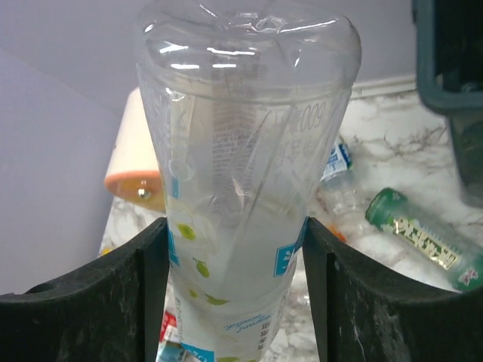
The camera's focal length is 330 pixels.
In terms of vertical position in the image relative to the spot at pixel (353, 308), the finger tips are further up.
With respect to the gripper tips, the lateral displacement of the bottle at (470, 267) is 275 mm to the right.
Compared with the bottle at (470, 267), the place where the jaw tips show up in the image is higher.
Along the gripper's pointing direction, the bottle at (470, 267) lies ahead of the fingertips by 90 mm.
